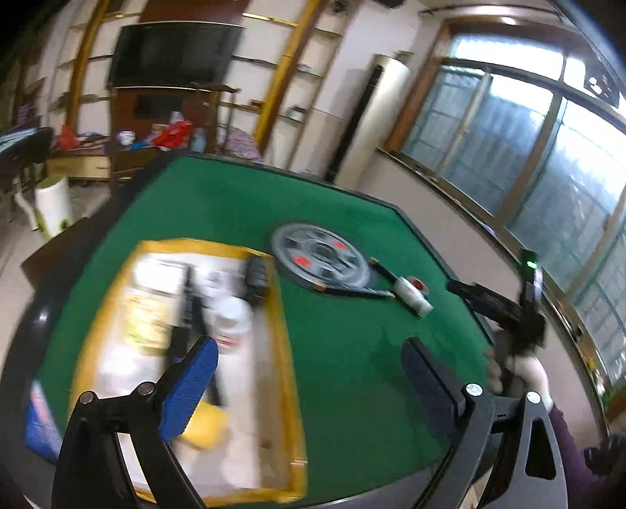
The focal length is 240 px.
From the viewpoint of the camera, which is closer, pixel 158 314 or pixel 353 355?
pixel 158 314

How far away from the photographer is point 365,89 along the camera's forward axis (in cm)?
158.0

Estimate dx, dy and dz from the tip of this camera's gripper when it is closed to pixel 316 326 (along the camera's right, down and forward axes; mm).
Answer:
(11, 43, 193)

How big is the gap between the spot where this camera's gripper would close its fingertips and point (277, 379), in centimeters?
12.8

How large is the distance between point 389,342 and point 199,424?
0.292 metres

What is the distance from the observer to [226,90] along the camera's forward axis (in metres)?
1.180

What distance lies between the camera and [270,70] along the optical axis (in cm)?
161.6

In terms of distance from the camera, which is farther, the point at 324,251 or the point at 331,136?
the point at 331,136

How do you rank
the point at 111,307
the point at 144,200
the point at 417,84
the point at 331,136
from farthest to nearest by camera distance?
1. the point at 331,136
2. the point at 417,84
3. the point at 144,200
4. the point at 111,307

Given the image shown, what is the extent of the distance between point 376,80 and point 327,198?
5.425 feet

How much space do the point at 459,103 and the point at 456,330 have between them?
6.613 feet

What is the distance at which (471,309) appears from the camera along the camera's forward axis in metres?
0.530

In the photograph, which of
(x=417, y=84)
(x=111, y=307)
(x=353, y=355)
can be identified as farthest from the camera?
(x=417, y=84)

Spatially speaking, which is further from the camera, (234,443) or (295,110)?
(295,110)

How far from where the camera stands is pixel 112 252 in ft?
0.889

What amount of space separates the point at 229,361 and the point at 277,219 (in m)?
0.343

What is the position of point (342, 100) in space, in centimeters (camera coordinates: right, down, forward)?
(33.6, -170.6, 196.4)

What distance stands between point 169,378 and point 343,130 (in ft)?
7.405

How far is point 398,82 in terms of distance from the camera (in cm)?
148.5

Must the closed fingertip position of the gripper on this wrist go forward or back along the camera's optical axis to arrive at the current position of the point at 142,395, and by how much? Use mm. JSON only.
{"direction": "back", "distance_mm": 70}

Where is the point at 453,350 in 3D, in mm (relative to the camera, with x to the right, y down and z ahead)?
(277, 154, 384)

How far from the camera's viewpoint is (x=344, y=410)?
0.238m

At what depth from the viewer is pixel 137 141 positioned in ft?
5.258

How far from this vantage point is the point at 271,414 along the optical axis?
0.676 ft

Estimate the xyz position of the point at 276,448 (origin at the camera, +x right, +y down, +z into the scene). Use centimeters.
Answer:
(-3.0, 16.6, 17.7)

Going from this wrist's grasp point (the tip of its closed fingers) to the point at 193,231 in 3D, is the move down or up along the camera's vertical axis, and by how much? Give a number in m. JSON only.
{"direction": "up", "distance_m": 0.101}

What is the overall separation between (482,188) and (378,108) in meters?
1.090
